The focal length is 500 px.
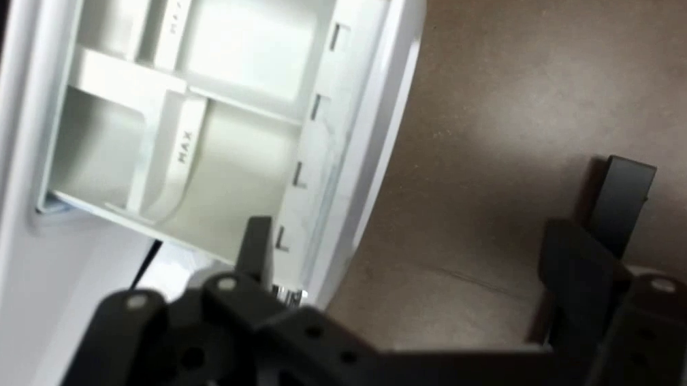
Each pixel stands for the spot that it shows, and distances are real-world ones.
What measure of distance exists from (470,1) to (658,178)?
0.492 metres

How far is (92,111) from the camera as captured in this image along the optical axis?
0.706 ft

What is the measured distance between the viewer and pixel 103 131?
21.8 cm

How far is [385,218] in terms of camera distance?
1102 millimetres

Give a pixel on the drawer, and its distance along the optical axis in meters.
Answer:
(243, 105), 0.213 meters

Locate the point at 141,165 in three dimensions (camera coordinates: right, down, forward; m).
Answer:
(-0.086, -0.012, 0.207)

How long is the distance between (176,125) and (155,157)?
17 mm

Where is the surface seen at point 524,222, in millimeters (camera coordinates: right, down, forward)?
(364, 60, 1039)

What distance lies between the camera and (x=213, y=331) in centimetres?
11.1

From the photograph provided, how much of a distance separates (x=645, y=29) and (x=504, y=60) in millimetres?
250

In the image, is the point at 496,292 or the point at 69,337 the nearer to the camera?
the point at 69,337

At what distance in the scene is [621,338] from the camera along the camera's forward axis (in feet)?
0.314

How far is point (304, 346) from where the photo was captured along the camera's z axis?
8.8cm

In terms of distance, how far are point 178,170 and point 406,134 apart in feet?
2.896

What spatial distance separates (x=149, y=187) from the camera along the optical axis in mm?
212

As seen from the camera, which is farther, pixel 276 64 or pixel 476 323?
pixel 476 323

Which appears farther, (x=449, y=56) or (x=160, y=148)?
(x=449, y=56)

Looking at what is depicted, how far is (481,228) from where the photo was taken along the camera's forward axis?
105.9 centimetres
